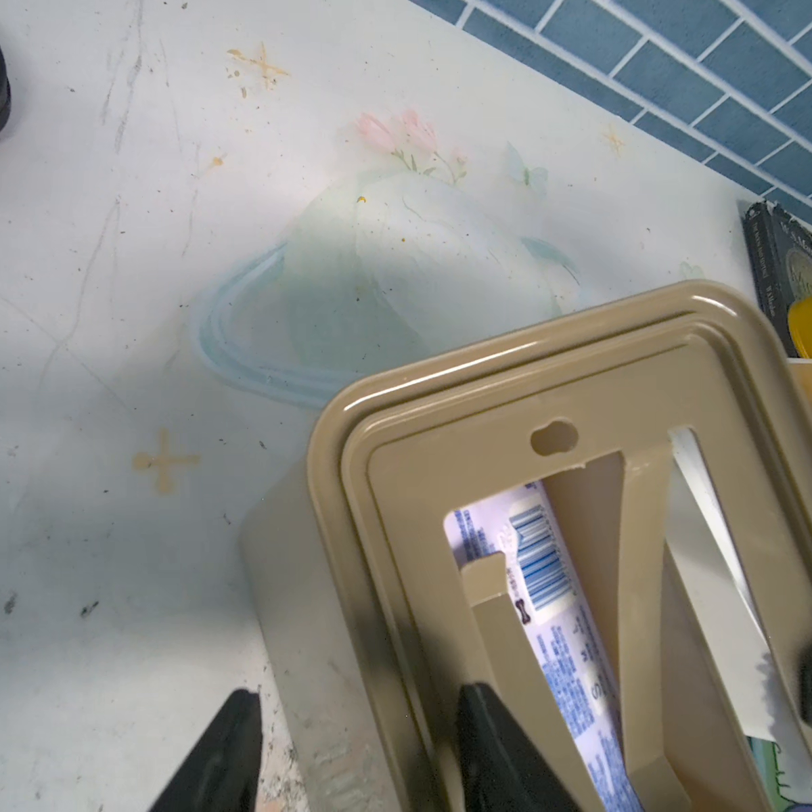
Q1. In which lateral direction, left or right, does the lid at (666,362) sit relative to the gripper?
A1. Right.

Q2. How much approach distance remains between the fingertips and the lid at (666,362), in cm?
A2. 5.0 cm.

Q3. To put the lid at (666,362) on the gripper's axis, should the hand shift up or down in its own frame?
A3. Up.

